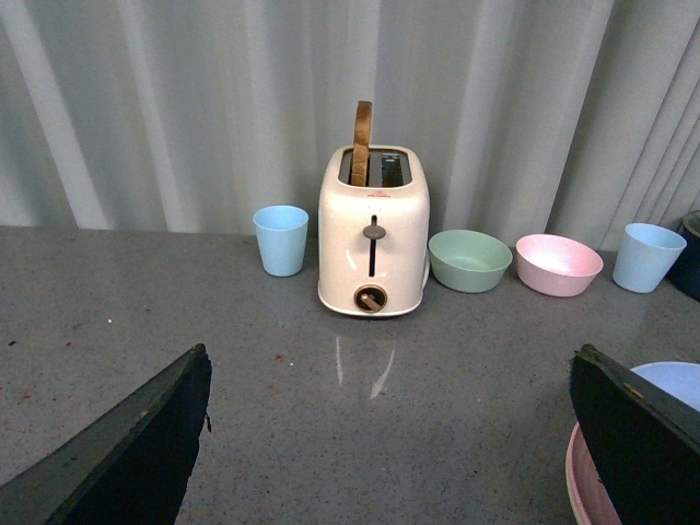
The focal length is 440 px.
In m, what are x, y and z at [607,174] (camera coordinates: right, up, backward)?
(0.384, 0.141, -0.645)

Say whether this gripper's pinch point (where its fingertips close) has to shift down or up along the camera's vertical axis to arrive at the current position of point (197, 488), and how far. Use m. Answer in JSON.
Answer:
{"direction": "down", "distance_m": 0.162}

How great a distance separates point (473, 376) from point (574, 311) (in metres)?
0.21

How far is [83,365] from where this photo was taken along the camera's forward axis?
478 mm

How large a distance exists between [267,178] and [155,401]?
0.63 metres

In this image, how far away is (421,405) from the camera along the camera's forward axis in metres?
0.45

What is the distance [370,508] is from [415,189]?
1.071 feet

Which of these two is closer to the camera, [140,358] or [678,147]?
[140,358]

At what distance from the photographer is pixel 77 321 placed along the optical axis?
1.781ft

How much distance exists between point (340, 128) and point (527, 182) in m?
0.30

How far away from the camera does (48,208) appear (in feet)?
2.51

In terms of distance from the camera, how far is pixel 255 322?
1.805 ft

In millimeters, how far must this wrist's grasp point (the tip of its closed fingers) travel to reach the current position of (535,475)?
360

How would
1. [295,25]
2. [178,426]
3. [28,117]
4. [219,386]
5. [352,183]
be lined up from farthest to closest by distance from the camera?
[28,117]
[295,25]
[352,183]
[219,386]
[178,426]

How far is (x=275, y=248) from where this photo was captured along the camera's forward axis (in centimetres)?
61.1

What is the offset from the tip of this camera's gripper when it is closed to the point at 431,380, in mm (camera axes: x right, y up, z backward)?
(81, -100, -375)

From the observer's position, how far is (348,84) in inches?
24.36

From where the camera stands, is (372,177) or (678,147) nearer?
(372,177)

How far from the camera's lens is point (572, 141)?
65.9 centimetres

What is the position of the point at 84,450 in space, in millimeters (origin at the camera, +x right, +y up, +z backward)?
(-40, -28, -66)

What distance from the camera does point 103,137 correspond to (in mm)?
680

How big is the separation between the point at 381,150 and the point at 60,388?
500 millimetres

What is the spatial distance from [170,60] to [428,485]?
2.017ft

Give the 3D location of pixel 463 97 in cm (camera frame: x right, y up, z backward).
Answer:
(15.8, 23.8, -60.4)

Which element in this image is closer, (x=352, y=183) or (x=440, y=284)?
(x=352, y=183)

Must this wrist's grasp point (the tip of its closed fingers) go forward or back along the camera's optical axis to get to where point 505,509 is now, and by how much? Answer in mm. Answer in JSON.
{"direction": "forward", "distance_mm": 254}

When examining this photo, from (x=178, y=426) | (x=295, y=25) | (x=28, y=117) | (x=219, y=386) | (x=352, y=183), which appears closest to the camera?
(x=178, y=426)
